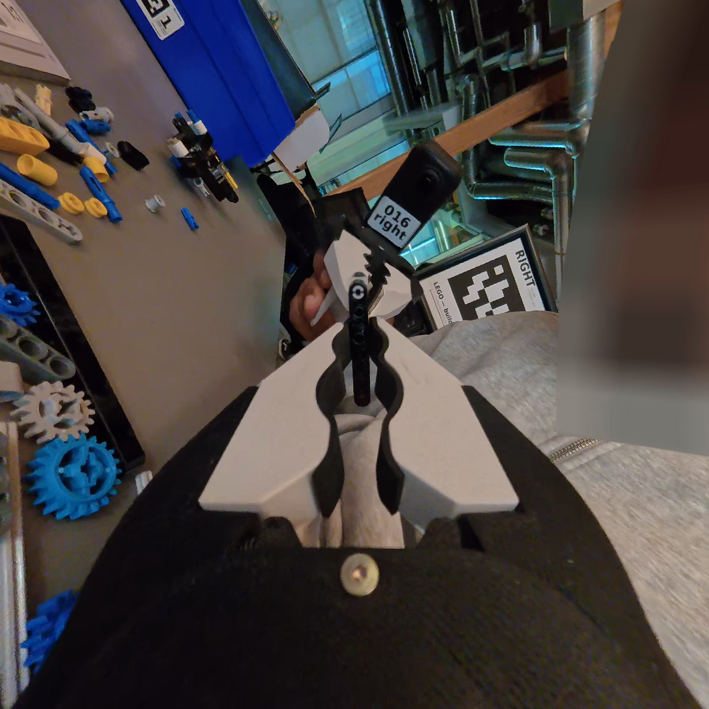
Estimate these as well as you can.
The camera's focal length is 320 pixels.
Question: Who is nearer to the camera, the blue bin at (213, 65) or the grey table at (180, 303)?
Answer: The nearer one is the grey table.

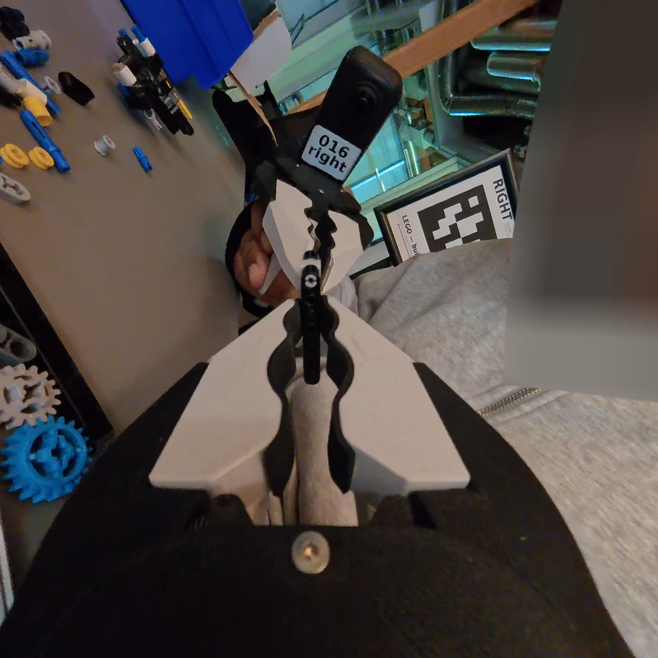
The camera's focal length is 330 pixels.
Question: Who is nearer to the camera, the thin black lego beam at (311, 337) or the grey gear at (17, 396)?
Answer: The nearer one is the grey gear.

